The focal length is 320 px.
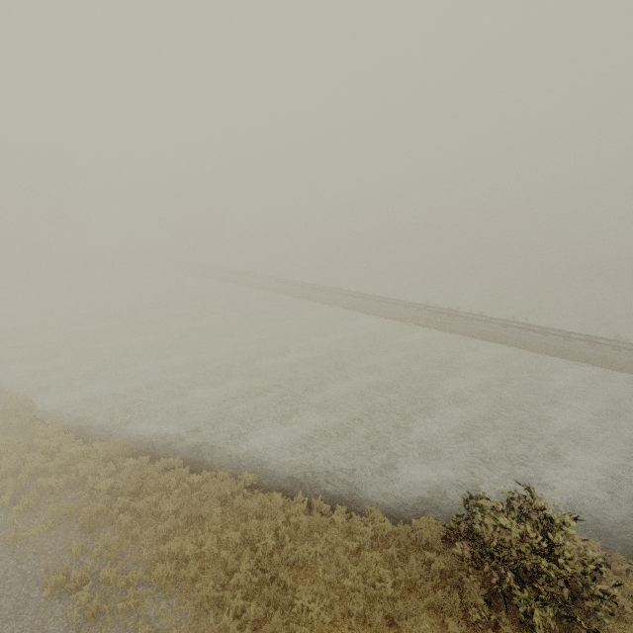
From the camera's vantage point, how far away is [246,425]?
14.2 metres

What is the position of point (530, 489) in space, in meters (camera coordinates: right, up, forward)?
(5.06, -4.08, 7.48)

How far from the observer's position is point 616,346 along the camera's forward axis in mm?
22797

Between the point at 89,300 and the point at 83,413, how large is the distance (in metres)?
23.8

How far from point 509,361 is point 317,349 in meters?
13.5

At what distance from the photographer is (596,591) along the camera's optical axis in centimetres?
577

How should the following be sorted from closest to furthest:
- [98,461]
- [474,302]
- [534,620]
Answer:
[534,620] → [98,461] → [474,302]

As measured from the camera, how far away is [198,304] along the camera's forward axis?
3412 centimetres

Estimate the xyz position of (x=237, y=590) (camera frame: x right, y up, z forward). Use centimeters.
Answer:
(-187, -654, 755)

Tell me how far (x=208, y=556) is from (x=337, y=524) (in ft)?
12.0

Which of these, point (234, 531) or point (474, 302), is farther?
point (474, 302)

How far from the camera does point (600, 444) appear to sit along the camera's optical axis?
13.9 m

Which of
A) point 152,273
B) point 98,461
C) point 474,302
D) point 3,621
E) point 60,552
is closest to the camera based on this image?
point 3,621

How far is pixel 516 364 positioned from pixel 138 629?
2347 centimetres

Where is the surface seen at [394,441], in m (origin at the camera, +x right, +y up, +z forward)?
(3.34, -5.39, 13.63)

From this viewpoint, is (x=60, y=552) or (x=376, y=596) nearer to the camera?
(x=376, y=596)

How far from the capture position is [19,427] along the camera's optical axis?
41.0 feet

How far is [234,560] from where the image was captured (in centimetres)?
821

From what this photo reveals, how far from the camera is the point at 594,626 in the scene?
6645 mm

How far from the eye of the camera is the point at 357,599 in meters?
7.44

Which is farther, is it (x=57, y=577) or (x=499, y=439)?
(x=499, y=439)
